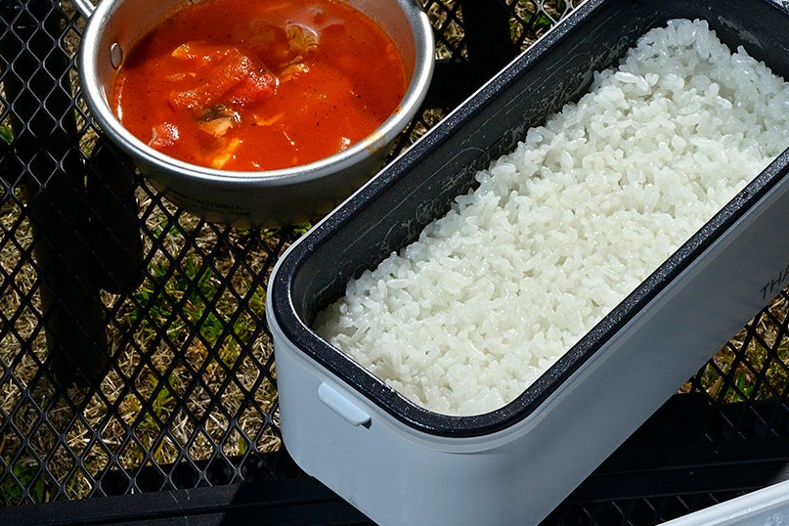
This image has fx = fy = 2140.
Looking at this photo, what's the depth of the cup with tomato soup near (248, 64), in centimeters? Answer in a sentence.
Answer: In camera coordinates, the cup with tomato soup near (248, 64) has a depth of 80.4 cm.
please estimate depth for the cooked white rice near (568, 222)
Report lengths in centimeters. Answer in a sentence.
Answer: The cooked white rice near (568, 222) sits 76.6 cm from the camera.
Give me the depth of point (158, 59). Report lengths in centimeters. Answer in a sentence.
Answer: From the lens, point (158, 59) is about 79.9 cm away.
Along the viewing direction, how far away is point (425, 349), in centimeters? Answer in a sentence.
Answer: The z-distance from the camera to point (425, 349) is 72.8 cm.
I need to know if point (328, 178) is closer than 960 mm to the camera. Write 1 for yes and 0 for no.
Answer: 1
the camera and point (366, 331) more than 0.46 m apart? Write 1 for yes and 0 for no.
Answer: 1
